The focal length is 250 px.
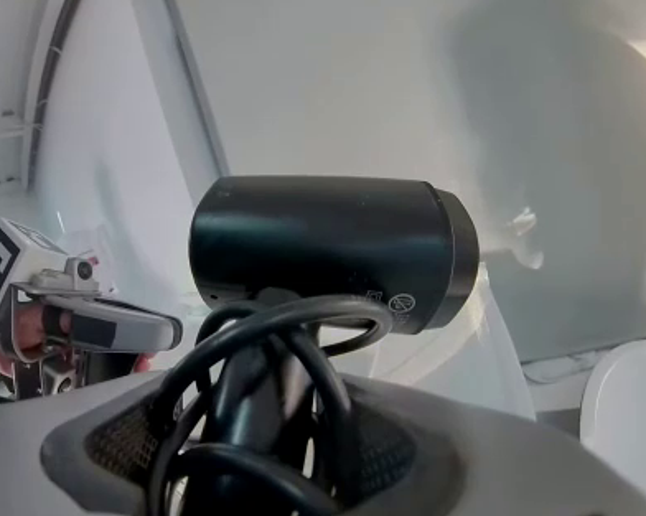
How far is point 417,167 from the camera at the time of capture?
0.612m

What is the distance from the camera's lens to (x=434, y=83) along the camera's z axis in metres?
0.523

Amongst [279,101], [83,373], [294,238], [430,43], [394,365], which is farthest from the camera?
[279,101]

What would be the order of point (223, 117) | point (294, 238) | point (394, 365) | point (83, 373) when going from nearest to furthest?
1. point (294, 238)
2. point (83, 373)
3. point (394, 365)
4. point (223, 117)

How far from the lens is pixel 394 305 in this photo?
0.389 feet

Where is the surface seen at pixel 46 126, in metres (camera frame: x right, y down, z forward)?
(-2.325, -1.180, 1.132)

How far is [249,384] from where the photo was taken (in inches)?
3.26

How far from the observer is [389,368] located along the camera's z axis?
40.0cm

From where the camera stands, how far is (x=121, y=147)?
794 mm

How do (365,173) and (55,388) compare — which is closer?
(55,388)

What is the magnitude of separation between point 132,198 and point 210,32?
0.775 metres

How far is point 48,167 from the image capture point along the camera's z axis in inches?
53.10

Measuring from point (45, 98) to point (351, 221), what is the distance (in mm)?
2744

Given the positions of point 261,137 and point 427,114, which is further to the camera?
point 261,137

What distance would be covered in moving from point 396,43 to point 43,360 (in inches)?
33.37

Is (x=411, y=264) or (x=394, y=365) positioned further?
(x=394, y=365)

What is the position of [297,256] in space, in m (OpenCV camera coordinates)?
(-0.011, -0.001, 0.106)

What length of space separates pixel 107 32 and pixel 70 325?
1395mm

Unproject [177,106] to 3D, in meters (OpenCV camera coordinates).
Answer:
(-0.483, -0.540, 0.677)

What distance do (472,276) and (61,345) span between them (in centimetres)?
27.3

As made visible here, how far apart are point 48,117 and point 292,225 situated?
2.683 meters

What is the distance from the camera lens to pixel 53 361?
12.3 cm

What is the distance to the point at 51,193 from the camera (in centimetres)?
149.4
